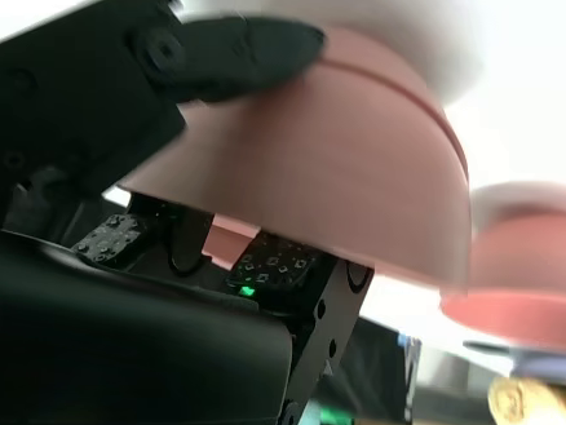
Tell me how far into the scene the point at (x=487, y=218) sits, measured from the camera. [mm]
318 millimetres

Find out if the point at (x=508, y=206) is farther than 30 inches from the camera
nope

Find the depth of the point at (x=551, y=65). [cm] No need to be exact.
18 centimetres

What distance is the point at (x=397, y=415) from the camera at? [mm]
954 millimetres

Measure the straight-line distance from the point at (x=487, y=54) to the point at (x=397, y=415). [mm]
894 millimetres

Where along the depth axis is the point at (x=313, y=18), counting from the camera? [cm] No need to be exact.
20 centimetres

